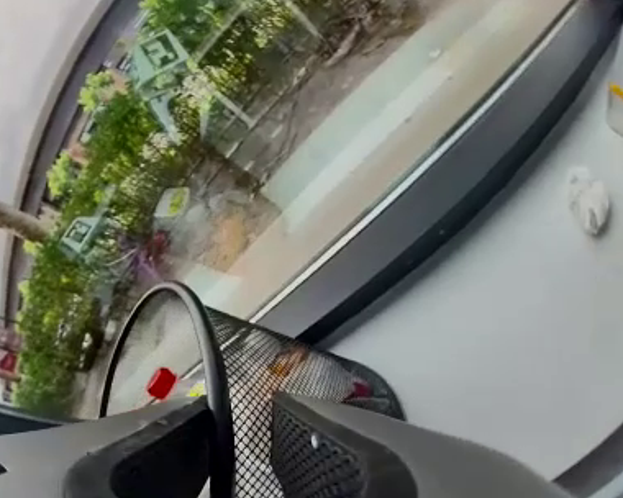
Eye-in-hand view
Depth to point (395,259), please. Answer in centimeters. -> 30.2 centimeters.
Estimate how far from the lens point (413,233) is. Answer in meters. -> 0.299 meters.
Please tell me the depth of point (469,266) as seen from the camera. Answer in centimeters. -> 29.5 centimeters.
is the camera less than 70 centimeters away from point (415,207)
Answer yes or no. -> Yes.
